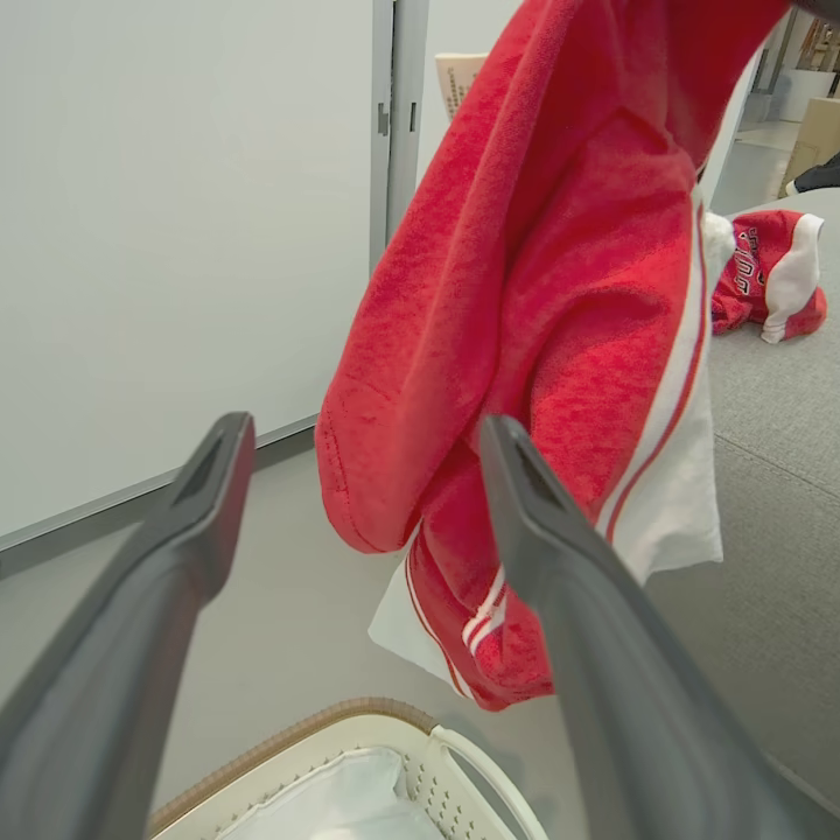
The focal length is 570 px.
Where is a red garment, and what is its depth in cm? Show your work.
Location: (533, 307)
Endpoints: (358, 313), (700, 363)
Span in the image = √((700 − 358)² + (363 − 313)²) = 346 px
Real span ≈ 11.1 cm
Depth = focal length × real span / span in the image = 570 × 11.1 / 346 = 18.3 cm
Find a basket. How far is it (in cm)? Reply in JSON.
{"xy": [373, 721], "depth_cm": 41.9}
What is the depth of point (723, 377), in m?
0.45
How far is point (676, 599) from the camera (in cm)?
44.1
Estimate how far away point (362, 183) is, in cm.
73.6
